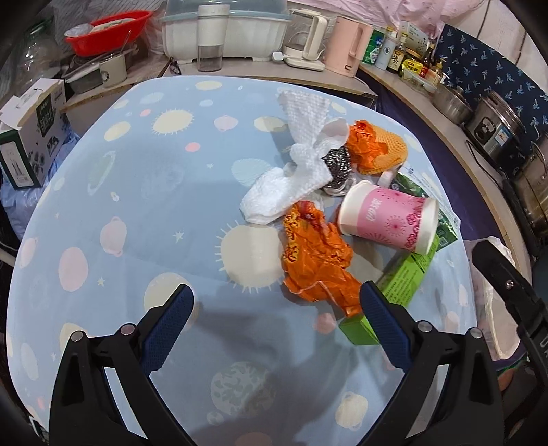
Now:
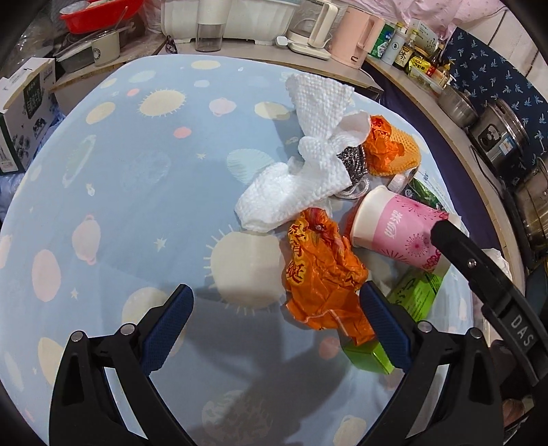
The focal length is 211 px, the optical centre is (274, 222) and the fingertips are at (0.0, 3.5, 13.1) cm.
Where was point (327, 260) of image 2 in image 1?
[315, 241]
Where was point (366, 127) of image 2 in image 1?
[346, 131]
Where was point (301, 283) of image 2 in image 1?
[295, 262]
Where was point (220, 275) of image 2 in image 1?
[228, 261]
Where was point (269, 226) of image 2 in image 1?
[268, 219]
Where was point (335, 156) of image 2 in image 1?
[319, 157]
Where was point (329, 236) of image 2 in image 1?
[317, 222]
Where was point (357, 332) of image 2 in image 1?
[345, 302]
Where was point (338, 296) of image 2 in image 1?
[326, 270]
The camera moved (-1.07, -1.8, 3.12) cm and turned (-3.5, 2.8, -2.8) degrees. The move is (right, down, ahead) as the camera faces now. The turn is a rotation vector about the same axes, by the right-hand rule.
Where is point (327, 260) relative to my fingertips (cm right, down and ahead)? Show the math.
Same point in image 1: (315, 241)
Lens distortion: small
With the camera's turn undone = (315, 241) rotated by (3.5, -2.8, 2.8) degrees = (304, 230)
Shift in y = 230 − 260 = -30 px
Pixels from centre = 230 − 222 = 8 px
Depth = (focal length × move down − pixels from centre × move ahead) / shift = (211 × (-1.8) − 8 × 3.12) / (-30) = (-379.8 − 24.96) / (-30) = -404.76 / (-30) = 13.5 cm
Right of the camera = (x − centre x) × depth / focal length = (327 − 274) × 13.5 / 211 = 3.4 cm
Down from the camera = (y − centre y) × depth / focal length = (260 − 222) × 13.5 / 211 = 2.4 cm
From the fingertips = (right, down, depth) − fingertips = (3.4, 2.4, 13.5) − (0.0, 3.5, 13.1) = (3.4, -1.1, 0.4) cm
Between the fingers? maybe
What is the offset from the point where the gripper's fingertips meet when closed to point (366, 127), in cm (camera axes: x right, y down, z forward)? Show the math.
Same point in image 1: (346, 131)
Lens distortion: too large to triangulate
Estimated depth ≈ 14.5 cm
Right of the camera ≈ 7.4 cm
Down from the camera ≈ -7.6 cm
From the fingertips = (right, down, depth) − fingertips = (7.4, -7.6, 14.5) − (0.0, 3.5, 13.1) = (7.4, -11.1, 1.4) cm
Between the fingers? no
